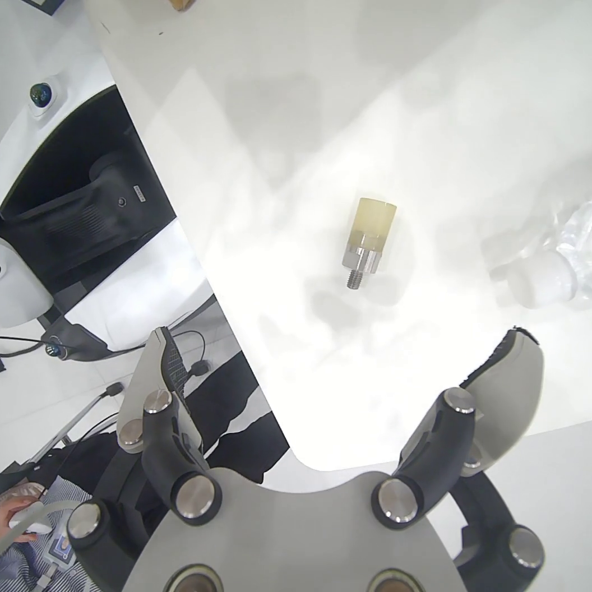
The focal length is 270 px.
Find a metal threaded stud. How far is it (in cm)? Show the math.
Location: (369, 240)
Edge pixels: (352, 289), (379, 200)
Apparent span = √((379 - 352)² + (289 - 200)²) = 93 px
True span ≈ 6.5 cm
Depth = focal length · true span / apparent span = 270 · 6.5 / 93 = 18.9 cm
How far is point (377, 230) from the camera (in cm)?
18.6
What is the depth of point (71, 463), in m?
0.57
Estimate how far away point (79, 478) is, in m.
0.53
